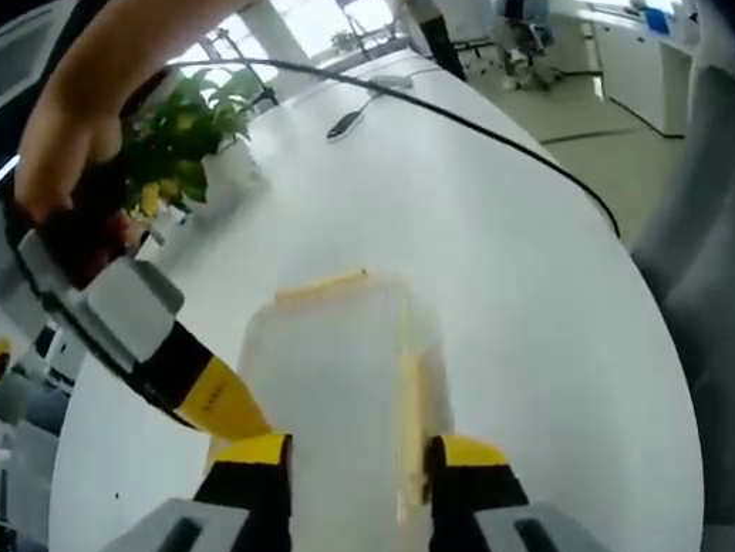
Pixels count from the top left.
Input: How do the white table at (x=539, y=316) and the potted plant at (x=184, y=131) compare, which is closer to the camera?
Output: The white table
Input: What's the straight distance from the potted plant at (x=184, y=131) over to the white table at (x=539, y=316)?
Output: 59.5cm
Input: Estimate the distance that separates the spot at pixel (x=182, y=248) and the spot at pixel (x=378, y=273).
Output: 55.0cm
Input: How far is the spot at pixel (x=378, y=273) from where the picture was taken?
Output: 27.4cm
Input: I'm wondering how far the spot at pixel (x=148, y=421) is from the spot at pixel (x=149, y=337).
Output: 34.6cm
